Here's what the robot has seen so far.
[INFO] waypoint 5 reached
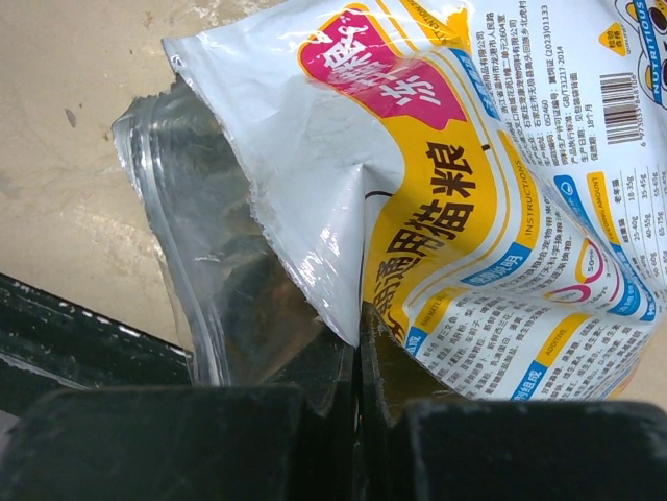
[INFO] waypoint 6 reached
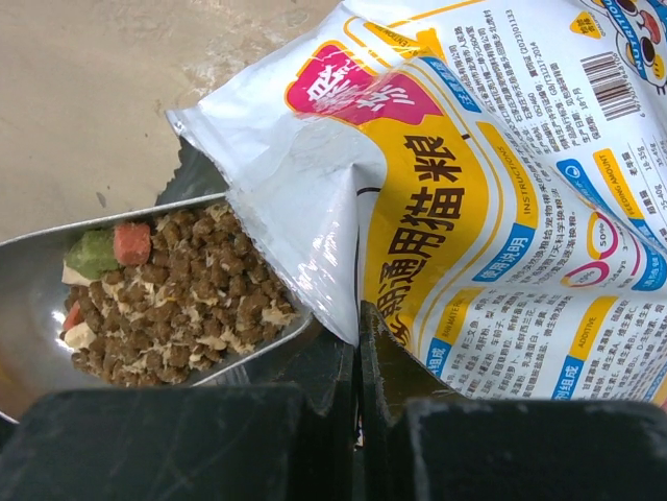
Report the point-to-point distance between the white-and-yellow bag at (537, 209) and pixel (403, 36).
8.6 centimetres.
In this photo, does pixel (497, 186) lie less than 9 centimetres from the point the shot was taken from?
Nope.
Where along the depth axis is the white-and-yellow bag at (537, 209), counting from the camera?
14.5 centimetres.
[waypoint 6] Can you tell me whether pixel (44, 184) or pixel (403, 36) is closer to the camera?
Pixel (403, 36).
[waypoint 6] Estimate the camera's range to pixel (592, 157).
16.9 centimetres.
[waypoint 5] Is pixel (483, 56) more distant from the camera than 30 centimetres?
Nope.
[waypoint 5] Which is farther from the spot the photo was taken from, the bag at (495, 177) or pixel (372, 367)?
The bag at (495, 177).
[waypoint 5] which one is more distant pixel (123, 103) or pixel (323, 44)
Pixel (123, 103).
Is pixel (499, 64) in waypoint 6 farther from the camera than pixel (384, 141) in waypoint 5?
Yep.
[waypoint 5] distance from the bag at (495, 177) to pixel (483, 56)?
5.2 centimetres.
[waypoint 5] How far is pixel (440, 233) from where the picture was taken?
14.9 centimetres.
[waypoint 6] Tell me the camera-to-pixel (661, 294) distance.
16.7 centimetres.
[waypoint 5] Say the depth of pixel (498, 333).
18.3 centimetres.
